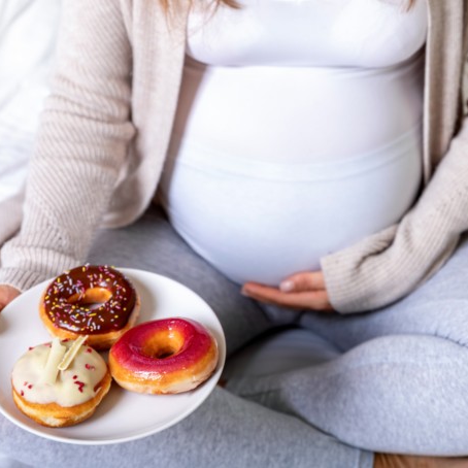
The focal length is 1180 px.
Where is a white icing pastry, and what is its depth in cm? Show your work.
Position in the image: (65, 380)
Opposite edges: (11, 378), (105, 373)
Span in pixels = sqrt((105 - 11)**2 + (378 - 373)**2) = 94 px
True span ~ 8.1 cm
Depth = focal length * true span / span in pixels = 1180 * 8.1 / 94 = 101.7 cm
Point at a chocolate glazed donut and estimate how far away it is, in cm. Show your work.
Position in the image: (90, 305)
Opposite edges: (39, 306), (139, 303)
Span in pixels = sqrt((139 - 39)**2 + (306 - 303)**2) = 100 px
True span ~ 9.2 cm
Depth = focal length * true span / span in pixels = 1180 * 9.2 / 100 = 108.6 cm
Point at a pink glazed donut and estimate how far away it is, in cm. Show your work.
Position in the image: (164, 357)
Opposite edges: (109, 365), (216, 348)
Span in pixels = sqrt((216 - 109)**2 + (365 - 348)**2) = 108 px
True span ~ 9.5 cm
Depth = focal length * true span / span in pixels = 1180 * 9.5 / 108 = 103.8 cm
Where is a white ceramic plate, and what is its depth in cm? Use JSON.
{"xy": [118, 401], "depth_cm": 104.1}
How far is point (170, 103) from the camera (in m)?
1.28
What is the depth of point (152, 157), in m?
1.32
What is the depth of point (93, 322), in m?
1.07
